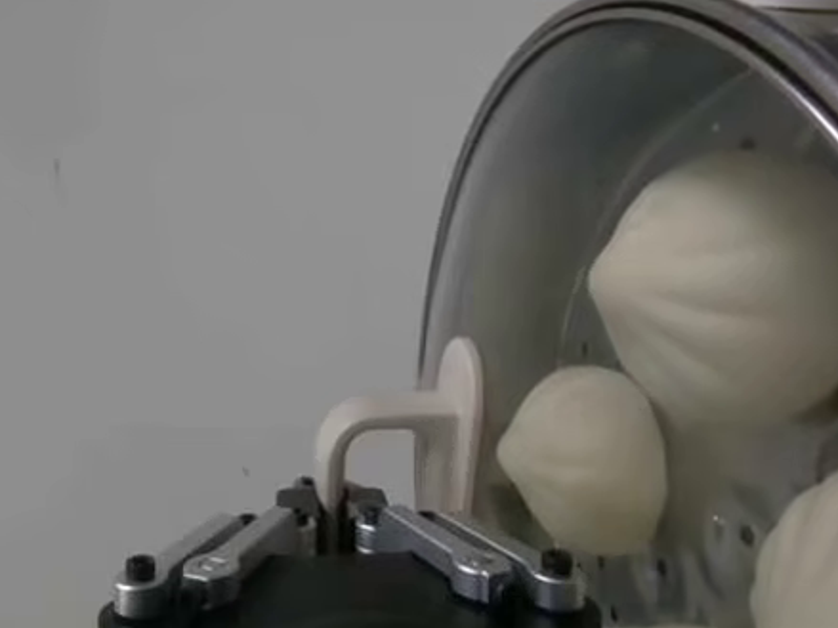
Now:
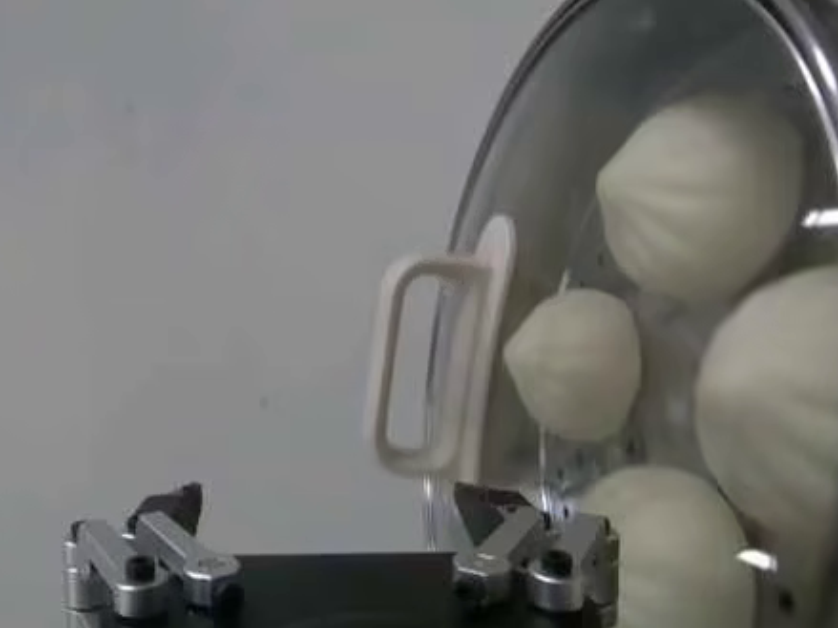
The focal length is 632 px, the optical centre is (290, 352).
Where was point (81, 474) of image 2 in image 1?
[60, 553]
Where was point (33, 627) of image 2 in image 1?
out of view
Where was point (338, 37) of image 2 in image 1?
[286, 48]
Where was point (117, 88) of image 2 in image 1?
[43, 136]
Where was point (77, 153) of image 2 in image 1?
[9, 213]
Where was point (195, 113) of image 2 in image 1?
[134, 153]
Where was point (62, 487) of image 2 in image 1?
[41, 568]
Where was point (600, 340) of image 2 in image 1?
[609, 442]
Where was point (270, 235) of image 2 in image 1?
[233, 280]
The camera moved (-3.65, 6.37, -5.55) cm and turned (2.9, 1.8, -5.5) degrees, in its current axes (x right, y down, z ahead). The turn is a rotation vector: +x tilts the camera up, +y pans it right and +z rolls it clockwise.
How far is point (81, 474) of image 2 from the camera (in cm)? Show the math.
Same point in image 1: (60, 553)
Lens distortion: small
Corrected for the turn = (60, 553) rotated by (-2.9, -1.8, 5.5) degrees = (13, 567)
Disparity in y = 567 - 474 = 93 px
Pixels from centre = 567 - 352 = 215 px
Depth = (focal length * move down - pixels from centre * move ahead) / disparity = (632 * 6.37 - 215 * (-5.55)) / 93 = (4025.84 - (-1193.25)) / 93 = 5219.09 / 93 = 56.1 cm
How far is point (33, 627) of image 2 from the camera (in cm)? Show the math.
Same point in image 1: out of view, so can't triangulate
Estimated depth ~ 57.8 cm
